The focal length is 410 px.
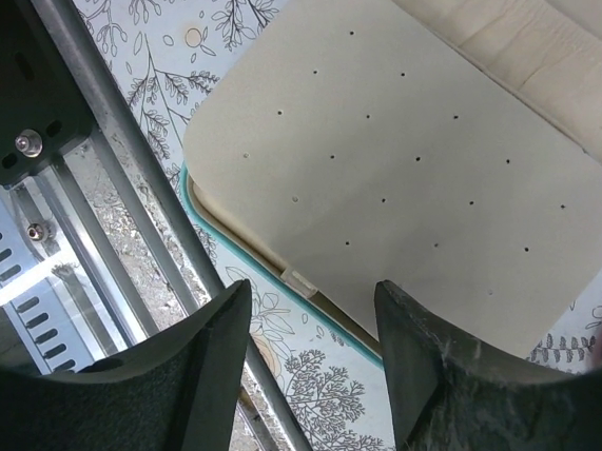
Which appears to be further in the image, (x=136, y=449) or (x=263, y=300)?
(x=263, y=300)

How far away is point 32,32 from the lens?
21.9 centimetres

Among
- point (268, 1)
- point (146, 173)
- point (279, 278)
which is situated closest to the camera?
point (279, 278)

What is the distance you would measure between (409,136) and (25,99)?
0.203m

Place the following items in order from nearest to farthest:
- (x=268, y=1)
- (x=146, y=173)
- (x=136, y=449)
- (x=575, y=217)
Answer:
1. (x=136, y=449)
2. (x=575, y=217)
3. (x=268, y=1)
4. (x=146, y=173)

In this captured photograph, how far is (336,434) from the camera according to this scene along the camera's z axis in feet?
0.718

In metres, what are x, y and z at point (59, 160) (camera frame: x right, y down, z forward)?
(-0.135, -0.036, 0.236)

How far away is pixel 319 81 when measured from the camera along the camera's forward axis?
6.30 inches

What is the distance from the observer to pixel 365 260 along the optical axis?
160 millimetres

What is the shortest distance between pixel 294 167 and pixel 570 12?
0.379 feet

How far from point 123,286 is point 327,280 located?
13.4 cm

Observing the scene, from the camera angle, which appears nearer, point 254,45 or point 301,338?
point 254,45

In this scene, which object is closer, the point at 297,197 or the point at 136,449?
the point at 136,449

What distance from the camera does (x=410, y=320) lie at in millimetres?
100

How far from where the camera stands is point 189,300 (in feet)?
0.750

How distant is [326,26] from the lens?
6.35 inches

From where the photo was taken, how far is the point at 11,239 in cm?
24.8

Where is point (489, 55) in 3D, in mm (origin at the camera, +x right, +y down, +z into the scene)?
(75, -67, 161)

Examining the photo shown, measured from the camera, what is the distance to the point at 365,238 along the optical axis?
0.522ft

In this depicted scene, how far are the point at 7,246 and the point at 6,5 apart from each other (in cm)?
13.1

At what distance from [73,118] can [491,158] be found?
0.205m

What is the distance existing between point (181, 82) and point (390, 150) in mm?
119

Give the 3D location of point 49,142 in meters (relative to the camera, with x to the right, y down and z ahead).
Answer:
(-0.135, -0.044, 0.226)
